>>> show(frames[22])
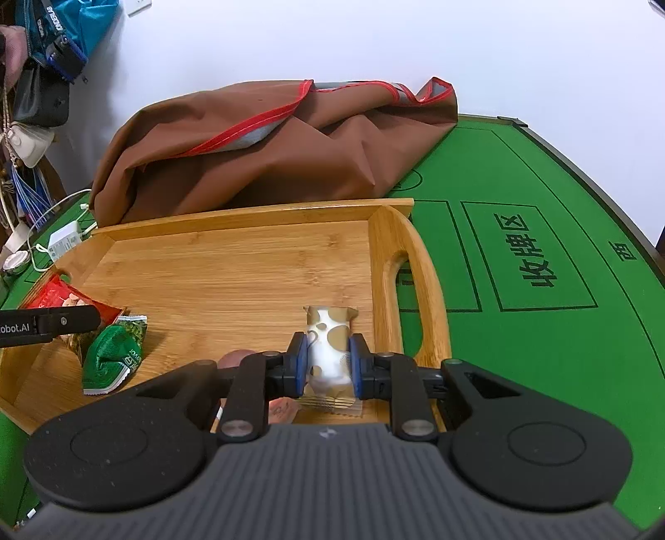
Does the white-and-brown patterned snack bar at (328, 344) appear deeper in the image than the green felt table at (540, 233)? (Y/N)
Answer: N
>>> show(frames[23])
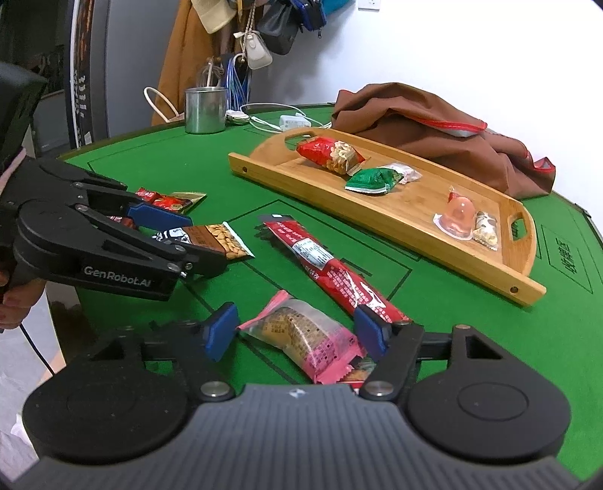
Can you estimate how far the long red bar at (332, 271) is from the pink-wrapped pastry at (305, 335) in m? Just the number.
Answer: 0.067
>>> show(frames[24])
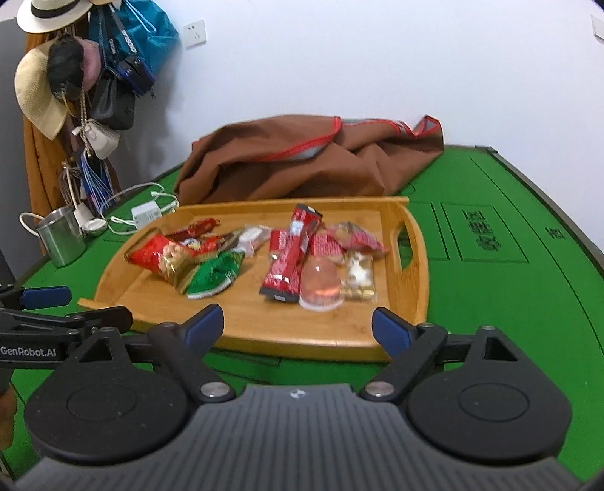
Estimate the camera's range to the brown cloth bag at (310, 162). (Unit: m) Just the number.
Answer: 0.395
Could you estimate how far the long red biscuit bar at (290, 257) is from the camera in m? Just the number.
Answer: 0.279
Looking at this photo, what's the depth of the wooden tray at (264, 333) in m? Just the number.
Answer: 0.202
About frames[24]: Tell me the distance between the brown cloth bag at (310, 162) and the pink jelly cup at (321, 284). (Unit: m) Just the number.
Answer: 0.216
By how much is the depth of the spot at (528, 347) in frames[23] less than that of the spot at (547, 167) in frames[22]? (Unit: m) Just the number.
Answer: 0.221
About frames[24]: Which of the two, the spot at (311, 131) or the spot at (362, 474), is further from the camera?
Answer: spot at (311, 131)
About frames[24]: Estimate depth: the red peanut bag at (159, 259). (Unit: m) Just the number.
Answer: 0.286
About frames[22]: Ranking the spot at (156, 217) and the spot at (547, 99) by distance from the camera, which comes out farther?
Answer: spot at (547, 99)
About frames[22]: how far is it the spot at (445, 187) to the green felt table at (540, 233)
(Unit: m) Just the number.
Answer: 0.126
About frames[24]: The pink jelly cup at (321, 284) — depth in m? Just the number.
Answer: 0.239
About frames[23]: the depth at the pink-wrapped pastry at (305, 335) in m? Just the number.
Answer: 0.137
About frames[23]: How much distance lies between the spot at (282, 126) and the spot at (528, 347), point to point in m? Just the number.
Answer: 0.542
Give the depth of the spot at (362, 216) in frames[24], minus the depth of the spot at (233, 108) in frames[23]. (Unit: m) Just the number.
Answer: -0.523
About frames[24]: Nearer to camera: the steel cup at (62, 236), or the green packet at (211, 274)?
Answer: green packet
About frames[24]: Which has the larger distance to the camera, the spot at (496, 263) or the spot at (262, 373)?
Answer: spot at (496, 263)
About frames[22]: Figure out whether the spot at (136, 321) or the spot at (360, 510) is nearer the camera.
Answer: spot at (360, 510)
